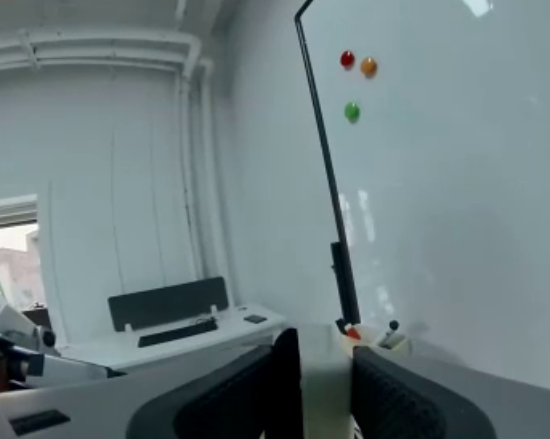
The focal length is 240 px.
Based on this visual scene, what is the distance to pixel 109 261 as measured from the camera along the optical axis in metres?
1.533

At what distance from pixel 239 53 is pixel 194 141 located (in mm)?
841

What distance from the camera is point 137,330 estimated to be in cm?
141.5

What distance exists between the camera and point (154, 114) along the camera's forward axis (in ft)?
5.910

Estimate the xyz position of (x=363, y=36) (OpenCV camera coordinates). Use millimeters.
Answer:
(140, -320, 342)

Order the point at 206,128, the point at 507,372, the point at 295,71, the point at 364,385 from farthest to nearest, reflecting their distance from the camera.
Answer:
1. the point at 206,128
2. the point at 295,71
3. the point at 507,372
4. the point at 364,385

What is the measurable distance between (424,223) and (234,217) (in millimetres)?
1714

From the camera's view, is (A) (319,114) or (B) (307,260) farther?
(B) (307,260)

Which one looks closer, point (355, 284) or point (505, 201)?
point (505, 201)

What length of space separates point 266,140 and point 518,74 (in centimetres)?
143.9

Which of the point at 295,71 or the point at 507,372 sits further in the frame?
the point at 295,71

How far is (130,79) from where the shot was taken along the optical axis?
5.723ft

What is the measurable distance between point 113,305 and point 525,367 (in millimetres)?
1864

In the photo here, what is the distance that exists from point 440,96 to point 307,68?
342mm

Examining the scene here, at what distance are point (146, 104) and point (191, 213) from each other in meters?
0.964

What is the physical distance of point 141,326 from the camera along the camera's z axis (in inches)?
57.02

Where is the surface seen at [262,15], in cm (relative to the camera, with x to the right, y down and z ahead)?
(-14.4, -146.4, 146.6)

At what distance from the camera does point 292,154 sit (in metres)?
1.265

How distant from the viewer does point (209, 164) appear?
187.4 cm

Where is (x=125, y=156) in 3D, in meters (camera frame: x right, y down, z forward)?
(-1.109, -0.464, 1.678)

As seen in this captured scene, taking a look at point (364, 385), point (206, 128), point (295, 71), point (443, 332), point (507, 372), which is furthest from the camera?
point (206, 128)

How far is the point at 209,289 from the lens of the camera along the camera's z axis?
5.508 feet

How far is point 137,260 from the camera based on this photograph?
1612 millimetres
